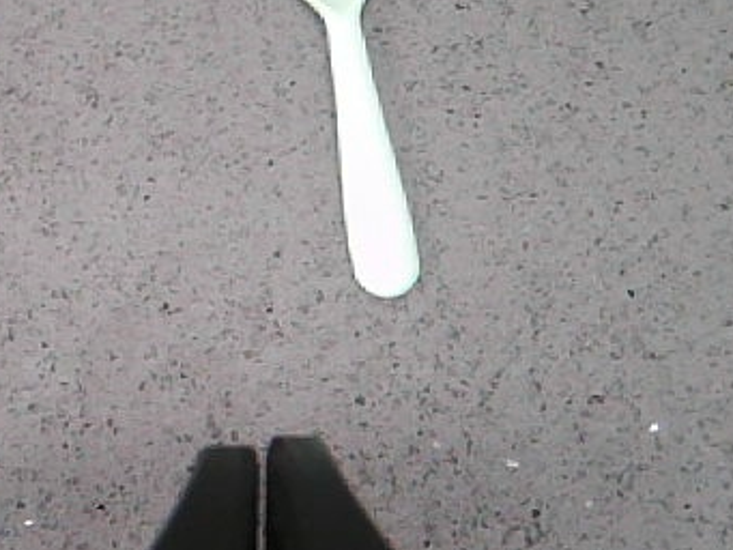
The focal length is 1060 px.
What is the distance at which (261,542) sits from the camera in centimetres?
11.2

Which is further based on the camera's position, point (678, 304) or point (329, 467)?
point (678, 304)

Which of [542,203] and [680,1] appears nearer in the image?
[542,203]

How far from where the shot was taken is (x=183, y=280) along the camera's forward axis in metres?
0.337

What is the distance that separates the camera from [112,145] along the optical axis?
35.2cm

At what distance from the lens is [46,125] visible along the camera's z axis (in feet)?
1.152

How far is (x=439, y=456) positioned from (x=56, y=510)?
11.5 cm

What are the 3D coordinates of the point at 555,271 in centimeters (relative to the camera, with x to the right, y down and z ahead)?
(6.1, -0.1, 35.3)

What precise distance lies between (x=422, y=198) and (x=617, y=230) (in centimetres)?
6.4

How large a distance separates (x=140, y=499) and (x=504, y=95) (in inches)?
7.24

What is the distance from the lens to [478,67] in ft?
1.243

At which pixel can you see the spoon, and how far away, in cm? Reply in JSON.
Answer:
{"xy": [355, 78], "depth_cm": 35.9}

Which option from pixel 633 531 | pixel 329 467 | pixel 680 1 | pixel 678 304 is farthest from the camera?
pixel 680 1

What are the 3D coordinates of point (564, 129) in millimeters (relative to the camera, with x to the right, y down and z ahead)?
(67, -50, 373)

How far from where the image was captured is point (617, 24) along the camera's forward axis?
392 millimetres

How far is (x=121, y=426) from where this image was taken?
1.041 ft

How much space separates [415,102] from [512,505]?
0.139 meters

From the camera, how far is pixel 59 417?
12.44 inches
